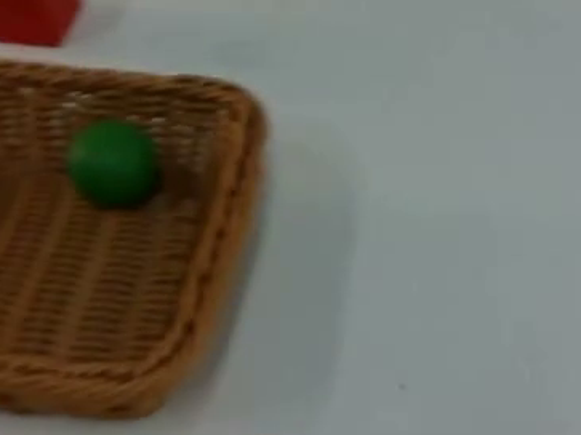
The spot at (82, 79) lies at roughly 504 millimeters from the camera.
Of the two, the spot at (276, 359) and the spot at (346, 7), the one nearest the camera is the spot at (276, 359).
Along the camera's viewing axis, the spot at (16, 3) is 593 millimeters out.
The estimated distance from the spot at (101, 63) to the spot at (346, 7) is 159 millimeters.
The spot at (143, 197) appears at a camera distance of 500 millimeters.
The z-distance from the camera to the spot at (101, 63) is 603 millimeters.
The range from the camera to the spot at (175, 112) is 504 millimeters.
